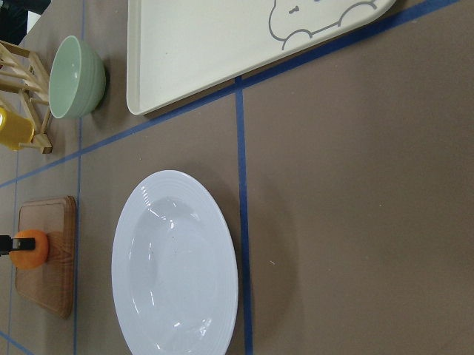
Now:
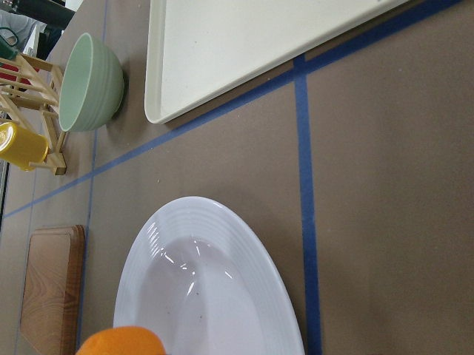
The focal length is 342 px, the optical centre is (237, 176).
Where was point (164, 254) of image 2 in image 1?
[149, 209]
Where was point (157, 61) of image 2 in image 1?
[135, 64]
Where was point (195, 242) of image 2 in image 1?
[171, 200]
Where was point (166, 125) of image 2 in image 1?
[144, 116]
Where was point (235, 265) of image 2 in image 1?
[197, 213]
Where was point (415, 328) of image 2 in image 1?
[294, 239]
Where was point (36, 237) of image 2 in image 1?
[26, 208]
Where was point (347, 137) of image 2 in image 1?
[264, 132]
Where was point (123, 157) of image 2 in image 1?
[108, 140]
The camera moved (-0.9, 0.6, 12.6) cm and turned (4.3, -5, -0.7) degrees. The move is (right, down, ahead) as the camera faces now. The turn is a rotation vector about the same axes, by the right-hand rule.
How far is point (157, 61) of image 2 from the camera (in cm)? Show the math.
In image 1: (135, 64)
Lens distortion: small
Without the rotation = (135, 64) rotated by (-4.3, 5, 0.7) degrees = (170, 93)
Disparity in y = 93 − 61 = 32 px
Pixels from centre = 93 − 176 = -83 px
Depth = (focal length × move down − pixels from centre × move ahead) / disparity = (342 × 0.6 − (-83) × 12.6) / 32 = (205.2 − (-1045.8)) / 32 = 1251 / 32 = 39.1 cm
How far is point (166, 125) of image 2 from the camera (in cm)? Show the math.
In image 1: (144, 116)
Lens distortion: small
Without the rotation = (144, 116) rotated by (-4.3, 5, 0.7) degrees = (177, 142)
Disparity in y = 142 − 125 = 17 px
Pixels from centre = 142 − 176 = -34 px
Depth = (focal length × move down − pixels from centre × move ahead) / disparity = (342 × 0.6 − (-34) × 12.6) / 17 = (205.2 − (-428.4)) / 17 = 633.6 / 17 = 37.3 cm
